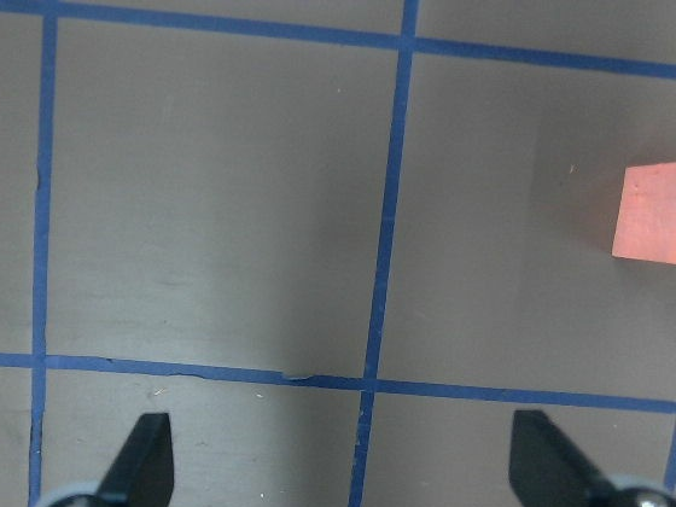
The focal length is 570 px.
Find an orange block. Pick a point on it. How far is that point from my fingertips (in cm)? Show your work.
Where the fingertips would meet: at (340, 425), depth ≈ 15.9 cm
Orange block: at (645, 235), depth ≈ 37.3 cm
Ahead = object depth - fingertip depth = 37.3 - 15.9 = 21.4 cm
Right of the fingertips ≈ 21.7 cm
Down from the fingertips ≈ -7.3 cm
Total distance = sqrt(ahead^2 + right^2 + down^2) = sqrt(21.4^2 + 21.7^2 + (-7.3)^2) = 31.3 cm
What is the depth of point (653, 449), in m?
0.43
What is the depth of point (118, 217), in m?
0.40
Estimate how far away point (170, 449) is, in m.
0.14
